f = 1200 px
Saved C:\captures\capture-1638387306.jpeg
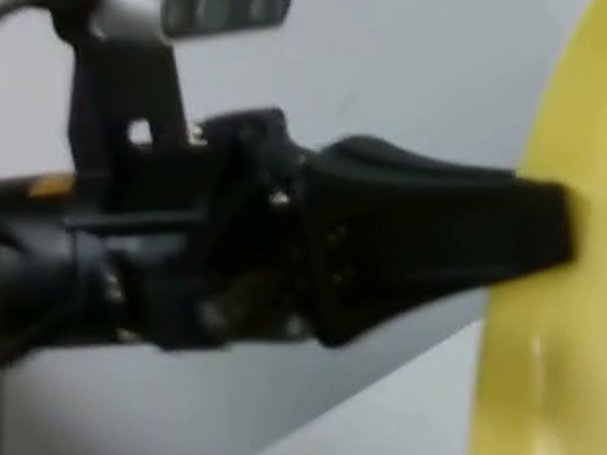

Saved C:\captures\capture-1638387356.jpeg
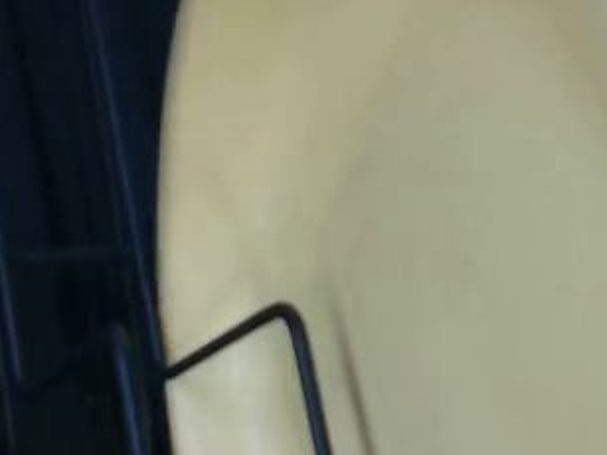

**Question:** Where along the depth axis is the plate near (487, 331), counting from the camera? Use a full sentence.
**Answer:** The distance between the camera and the plate near (487, 331) comes out to 19.9 cm.

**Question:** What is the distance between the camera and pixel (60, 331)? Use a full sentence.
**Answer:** The range from the camera to pixel (60, 331) is 28.6 cm.

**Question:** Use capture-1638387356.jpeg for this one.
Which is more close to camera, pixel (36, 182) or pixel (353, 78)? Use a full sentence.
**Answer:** Pixel (36, 182) and pixel (353, 78) differ in depth, and the closer of them is pixel (353, 78).

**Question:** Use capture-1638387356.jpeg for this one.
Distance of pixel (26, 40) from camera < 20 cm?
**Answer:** No

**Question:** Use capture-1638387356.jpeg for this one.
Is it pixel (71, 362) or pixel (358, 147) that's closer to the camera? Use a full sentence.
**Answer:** Between pixel (71, 362) and pixel (358, 147), the one more in the foreground is pixel (358, 147).

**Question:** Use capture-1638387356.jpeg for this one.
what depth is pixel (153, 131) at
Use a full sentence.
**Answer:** The camera is separated from pixel (153, 131) by 31.1 cm.

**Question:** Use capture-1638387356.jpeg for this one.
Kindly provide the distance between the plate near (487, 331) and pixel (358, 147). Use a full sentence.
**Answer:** The estimated distance from pixel (358, 147) to the plate near (487, 331) is 4.5 cm.

